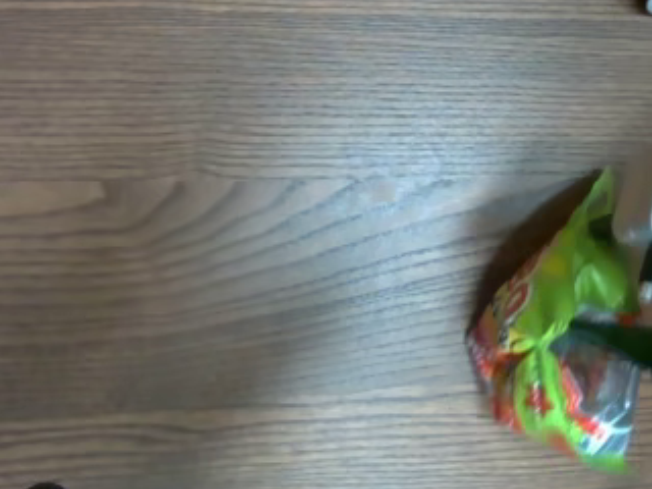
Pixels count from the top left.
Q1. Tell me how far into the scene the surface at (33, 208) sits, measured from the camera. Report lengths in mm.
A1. ~358 millimetres.

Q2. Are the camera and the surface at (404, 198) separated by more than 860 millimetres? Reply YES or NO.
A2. NO.

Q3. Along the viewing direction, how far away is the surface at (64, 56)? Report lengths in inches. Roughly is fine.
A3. ~14 inches.

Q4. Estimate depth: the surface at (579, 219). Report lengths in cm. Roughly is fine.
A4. ~35 centimetres.

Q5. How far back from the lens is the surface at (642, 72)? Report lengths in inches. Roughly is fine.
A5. ~15 inches.

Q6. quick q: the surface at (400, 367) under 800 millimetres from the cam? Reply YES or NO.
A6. YES.

